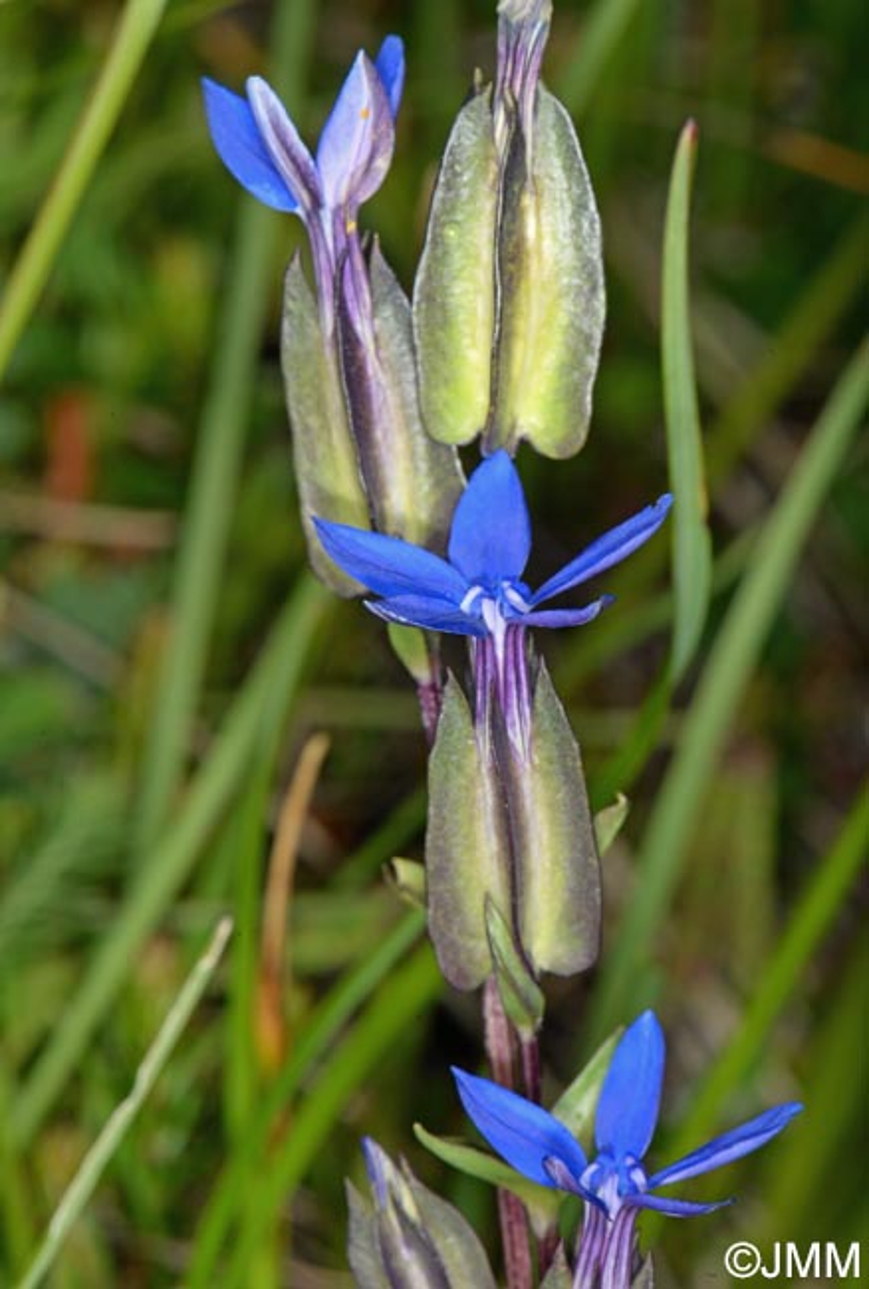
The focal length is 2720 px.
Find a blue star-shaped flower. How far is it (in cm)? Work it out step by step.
Pixel: (479, 564)
Edge pixels: (348, 572), (657, 528)
Size in pixels = √((657 − 348)² + (572 − 528)²) = 312 px
Actual size ≈ 1.5 cm
Distance = focal length × actual size / size in pixels = 2720 × 1.5 / 312 = 13.1 cm
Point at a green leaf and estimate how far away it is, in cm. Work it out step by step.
Pixel: (685, 423)
Edge pixels: (681, 673), (689, 121)
Size in pixels = √((689 − 681)² + (673 − 121)²) = 552 px
Actual size ≈ 3.4 cm
Distance = focal length × actual size / size in pixels = 2720 × 3.4 / 552 = 16.8 cm
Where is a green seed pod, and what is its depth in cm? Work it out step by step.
Pixel: (510, 280)
Edge pixels: (510, 451), (534, 86)
Size in pixels = √((534 − 510)² + (451 − 86)²) = 366 px
Actual size ≈ 1.9 cm
Distance = focal length × actual size / size in pixels = 2720 × 1.9 / 366 = 14.1 cm
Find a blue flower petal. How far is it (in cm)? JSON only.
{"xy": [729, 1145], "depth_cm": 13.1}
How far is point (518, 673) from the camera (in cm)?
13.8
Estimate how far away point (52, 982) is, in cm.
23.2
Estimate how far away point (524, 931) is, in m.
0.142
